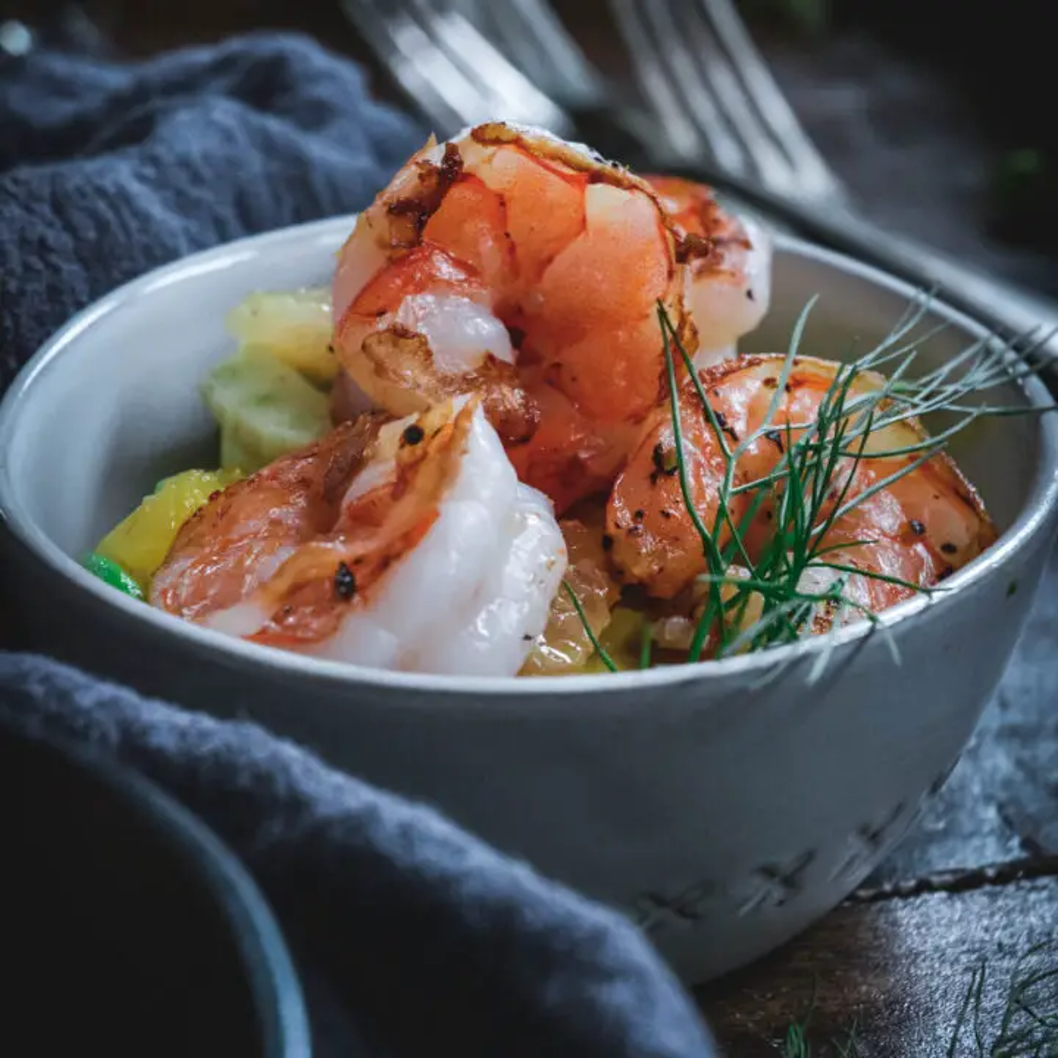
In this image, is the grilled shrimp located at column 519, row 297 narrower than 3 in? Write 1 for yes and 0 for no. -> 1
depth of the yellow fruit chunk located at column 160, row 522
No need to be exact. Answer in a sentence. -> The distance between the camera and the yellow fruit chunk located at column 160, row 522 comes out to 11 in.
Depth of the pale green avocado piece located at column 263, row 409 from the viewer? No need to be exact. Answer in a sentence. -> The camera sees the pale green avocado piece located at column 263, row 409 at a depth of 12 in.
Can the hand, opened 1.4 in, get around the pale green avocado piece located at column 263, row 409? Write 1 for yes and 0 for no. -> 1
In this picture, how far from the camera is the grilled shrimp located at column 519, row 297? No need to be exact. Answer in a sentence. -> The grilled shrimp located at column 519, row 297 appears at a camera distance of 11 in.
